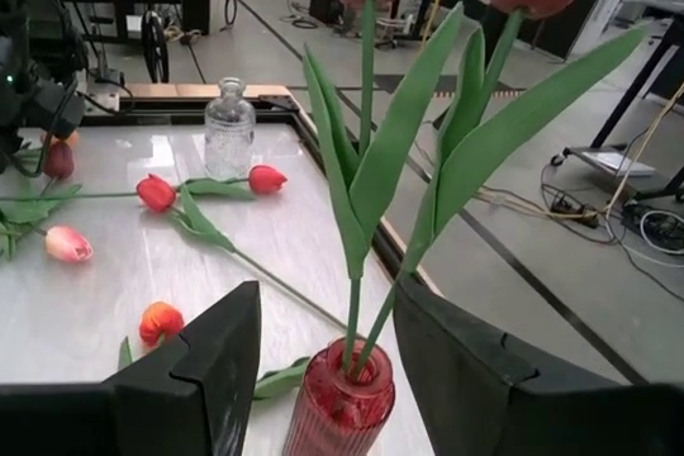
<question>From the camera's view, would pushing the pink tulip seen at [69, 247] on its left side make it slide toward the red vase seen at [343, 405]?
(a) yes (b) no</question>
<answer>(a) yes</answer>
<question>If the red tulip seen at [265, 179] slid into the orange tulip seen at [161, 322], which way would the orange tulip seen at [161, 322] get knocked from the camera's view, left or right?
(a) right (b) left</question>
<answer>(b) left</answer>
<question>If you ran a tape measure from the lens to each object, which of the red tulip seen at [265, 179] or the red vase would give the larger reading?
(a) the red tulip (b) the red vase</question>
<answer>(a) the red tulip</answer>
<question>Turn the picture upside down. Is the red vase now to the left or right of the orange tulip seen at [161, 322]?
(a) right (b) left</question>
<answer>(b) left</answer>
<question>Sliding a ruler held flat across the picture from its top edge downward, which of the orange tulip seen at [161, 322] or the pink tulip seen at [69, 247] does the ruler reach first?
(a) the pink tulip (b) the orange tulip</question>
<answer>(a) the pink tulip</answer>
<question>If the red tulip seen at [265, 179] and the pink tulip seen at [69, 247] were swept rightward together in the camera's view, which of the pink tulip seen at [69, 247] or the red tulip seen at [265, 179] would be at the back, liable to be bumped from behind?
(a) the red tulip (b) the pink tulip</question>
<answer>(b) the pink tulip</answer>
